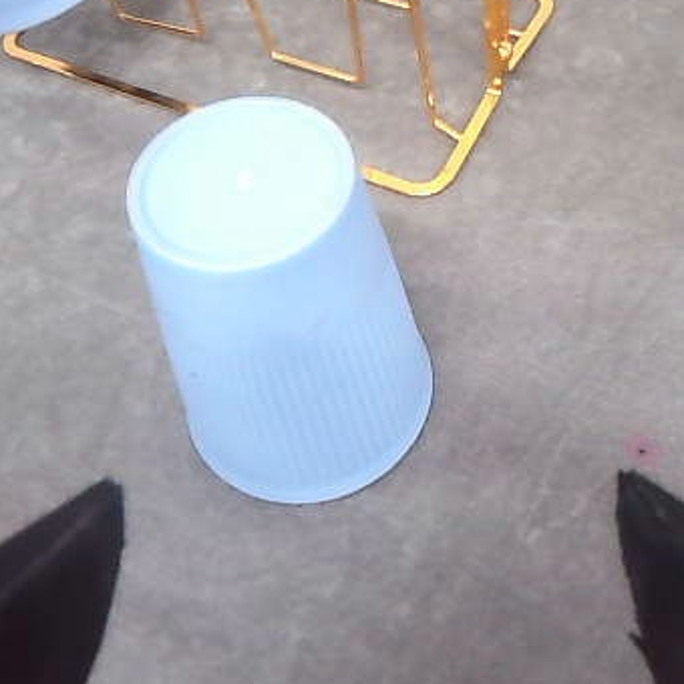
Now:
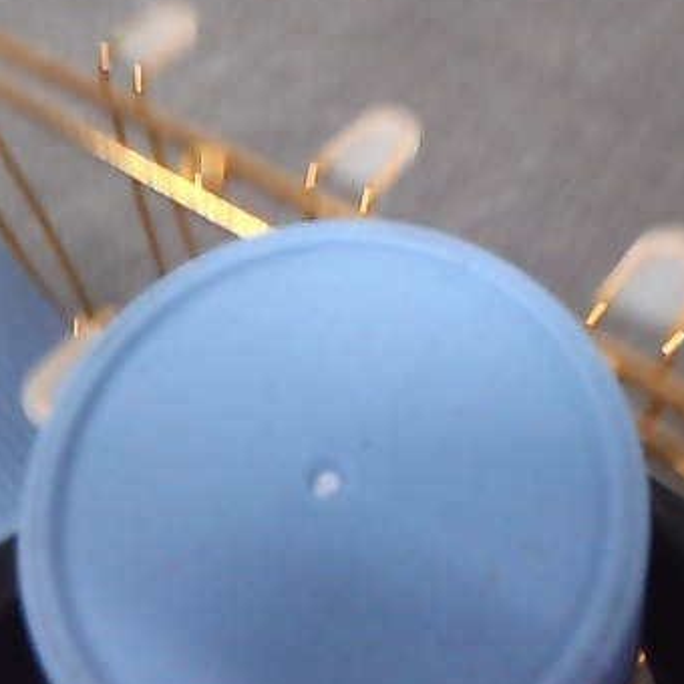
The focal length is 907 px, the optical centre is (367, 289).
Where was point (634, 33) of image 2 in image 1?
out of view
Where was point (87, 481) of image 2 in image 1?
moved
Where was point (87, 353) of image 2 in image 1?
moved
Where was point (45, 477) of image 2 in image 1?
moved
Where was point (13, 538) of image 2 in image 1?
on the gripper
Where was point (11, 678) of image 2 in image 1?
on the gripper
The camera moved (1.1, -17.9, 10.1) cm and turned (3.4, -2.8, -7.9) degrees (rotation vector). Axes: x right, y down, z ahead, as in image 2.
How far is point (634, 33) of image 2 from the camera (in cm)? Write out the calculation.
Same point in image 1: out of view, so can't triangulate
Depth by eye: about 48.0 cm
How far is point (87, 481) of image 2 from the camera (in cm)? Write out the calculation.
Same point in image 1: it moved, so can't triangulate
Depth by eye: about 8.4 cm
